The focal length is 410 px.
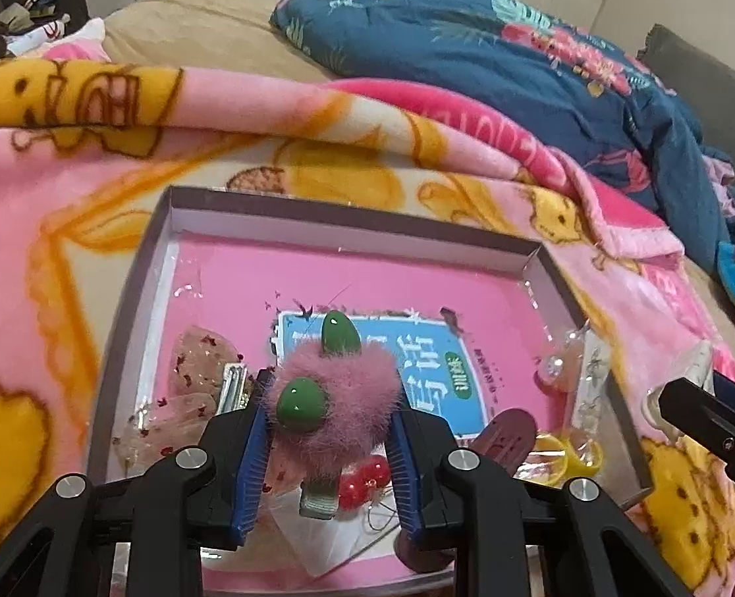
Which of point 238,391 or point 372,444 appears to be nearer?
point 372,444

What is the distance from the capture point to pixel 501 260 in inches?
13.21

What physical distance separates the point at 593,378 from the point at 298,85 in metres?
0.341

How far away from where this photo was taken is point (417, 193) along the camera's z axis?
38.5 centimetres

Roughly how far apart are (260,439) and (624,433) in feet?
0.834

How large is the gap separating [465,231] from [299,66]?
49.2cm

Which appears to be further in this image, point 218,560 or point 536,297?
point 536,297

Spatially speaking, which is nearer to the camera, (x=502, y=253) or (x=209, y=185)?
(x=209, y=185)

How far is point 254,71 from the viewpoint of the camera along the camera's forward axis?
1.785ft

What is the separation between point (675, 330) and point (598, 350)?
24.0 cm

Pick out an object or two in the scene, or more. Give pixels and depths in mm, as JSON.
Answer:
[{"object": "shallow box", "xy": [340, 212], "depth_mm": 276}, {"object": "sparkly pink bow", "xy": [196, 374], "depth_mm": 173}, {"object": "blue floral quilt", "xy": [525, 64], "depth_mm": 462}, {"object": "dark oval clip", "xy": [510, 436], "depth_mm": 215}]

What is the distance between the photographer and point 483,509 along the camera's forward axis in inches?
2.58

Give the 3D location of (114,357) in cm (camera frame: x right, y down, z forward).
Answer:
(-11.3, 2.8, 15.5)

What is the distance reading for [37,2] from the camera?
0.924 meters

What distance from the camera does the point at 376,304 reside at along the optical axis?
272mm

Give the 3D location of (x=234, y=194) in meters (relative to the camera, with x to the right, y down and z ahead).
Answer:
(-0.086, -0.068, 0.248)

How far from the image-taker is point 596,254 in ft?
1.358

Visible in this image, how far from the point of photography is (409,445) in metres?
0.086
